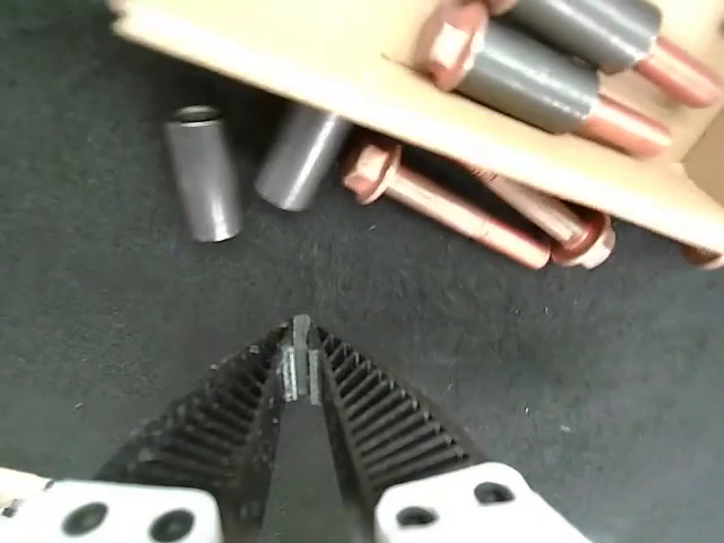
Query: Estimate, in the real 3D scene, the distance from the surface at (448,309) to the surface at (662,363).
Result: 7.3 cm
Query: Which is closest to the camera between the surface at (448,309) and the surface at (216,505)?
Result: the surface at (216,505)
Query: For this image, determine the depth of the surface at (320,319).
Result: 16.9 cm
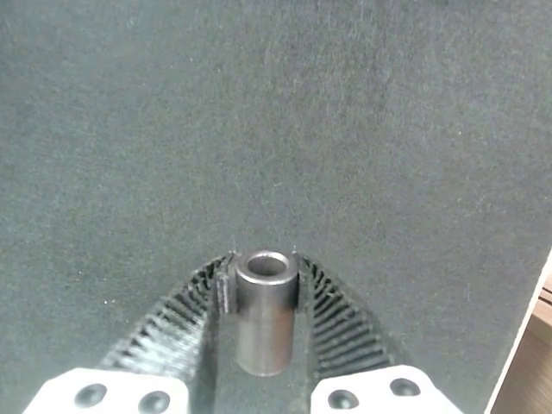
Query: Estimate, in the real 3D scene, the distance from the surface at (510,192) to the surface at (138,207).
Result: 17.5 cm
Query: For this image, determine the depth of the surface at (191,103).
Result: 18.8 cm
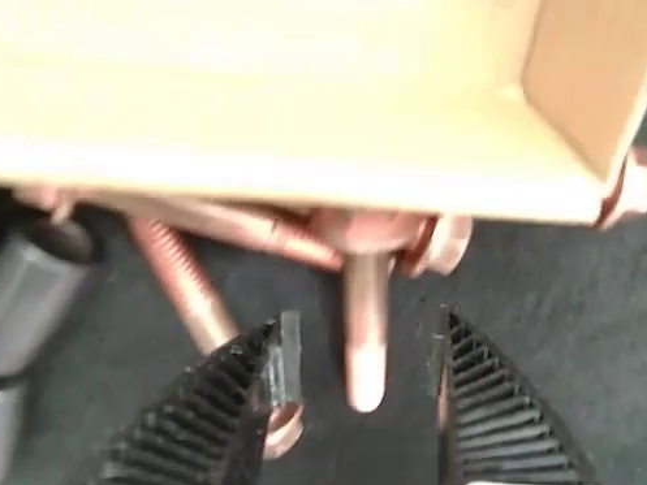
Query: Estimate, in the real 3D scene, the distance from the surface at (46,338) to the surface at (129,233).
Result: 3.1 cm
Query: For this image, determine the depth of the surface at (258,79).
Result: 10.5 cm
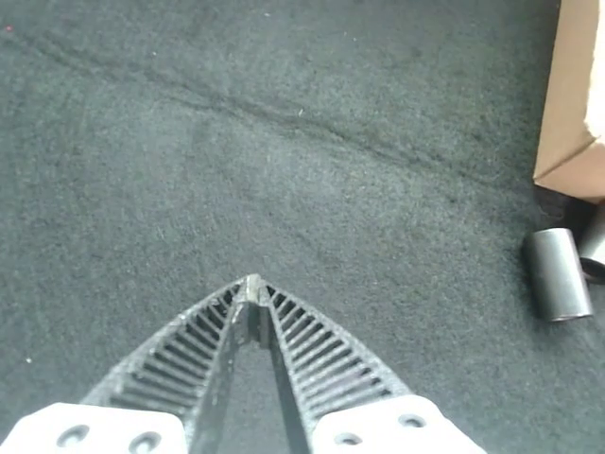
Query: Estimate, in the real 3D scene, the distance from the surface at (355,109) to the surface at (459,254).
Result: 7.6 cm
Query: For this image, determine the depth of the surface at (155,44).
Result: 19.1 cm
